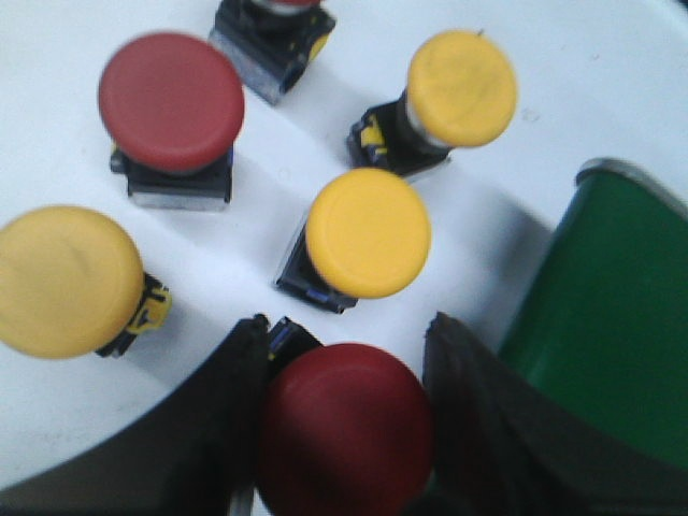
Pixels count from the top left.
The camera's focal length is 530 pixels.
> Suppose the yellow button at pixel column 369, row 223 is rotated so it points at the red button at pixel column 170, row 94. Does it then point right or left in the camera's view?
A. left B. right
A. left
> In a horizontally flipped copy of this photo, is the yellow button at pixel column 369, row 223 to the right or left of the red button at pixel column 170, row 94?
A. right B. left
B. left
